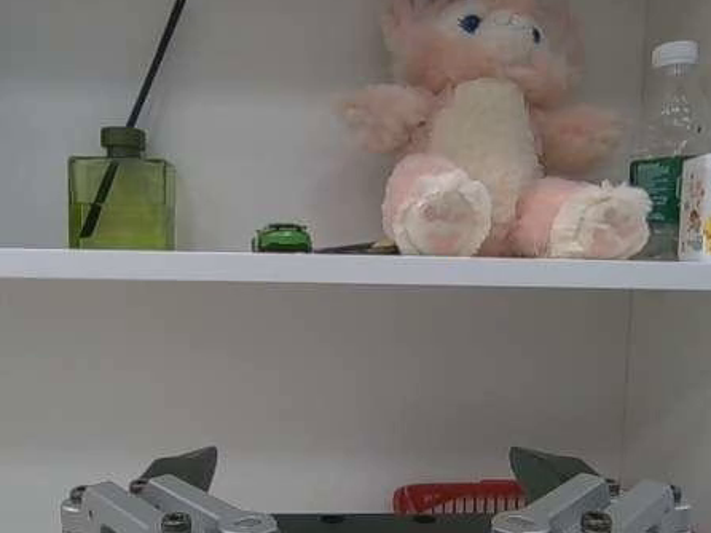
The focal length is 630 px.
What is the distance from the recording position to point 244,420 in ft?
2.045

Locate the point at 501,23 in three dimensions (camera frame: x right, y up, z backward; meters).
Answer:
(0.120, 0.200, -0.539)

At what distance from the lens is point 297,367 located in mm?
628

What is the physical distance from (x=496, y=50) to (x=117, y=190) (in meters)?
0.355

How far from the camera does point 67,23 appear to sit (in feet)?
1.985

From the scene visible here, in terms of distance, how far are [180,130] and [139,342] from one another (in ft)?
0.697

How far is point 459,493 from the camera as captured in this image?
630mm

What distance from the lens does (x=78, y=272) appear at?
0.281 m

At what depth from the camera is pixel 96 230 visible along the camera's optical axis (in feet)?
1.899

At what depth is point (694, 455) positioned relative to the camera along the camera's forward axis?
0.541 m

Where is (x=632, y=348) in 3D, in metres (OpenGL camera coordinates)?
(0.284, -0.085, -0.651)

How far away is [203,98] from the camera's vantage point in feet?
2.033

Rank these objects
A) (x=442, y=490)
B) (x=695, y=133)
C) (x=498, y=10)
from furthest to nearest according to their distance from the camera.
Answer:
(x=442, y=490) > (x=498, y=10) > (x=695, y=133)

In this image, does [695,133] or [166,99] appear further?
[166,99]

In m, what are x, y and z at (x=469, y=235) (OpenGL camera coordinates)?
(0.077, 0.021, -0.437)

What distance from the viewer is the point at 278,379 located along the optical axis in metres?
0.626

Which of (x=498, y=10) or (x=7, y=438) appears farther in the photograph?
(x=7, y=438)

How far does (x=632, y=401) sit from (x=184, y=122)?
20.89 inches

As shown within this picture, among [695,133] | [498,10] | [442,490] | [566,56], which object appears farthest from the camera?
[442,490]

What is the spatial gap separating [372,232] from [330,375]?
0.150 metres

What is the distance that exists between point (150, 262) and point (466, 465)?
41.3 cm

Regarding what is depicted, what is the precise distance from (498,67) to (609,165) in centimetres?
13.0
